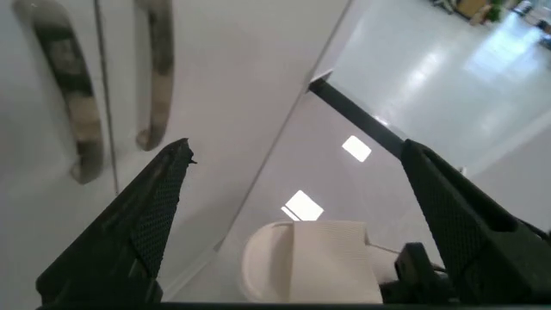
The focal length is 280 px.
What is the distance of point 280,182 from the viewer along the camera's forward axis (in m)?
1.08

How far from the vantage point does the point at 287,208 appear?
1.02 m

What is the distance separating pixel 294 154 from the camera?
120.5cm
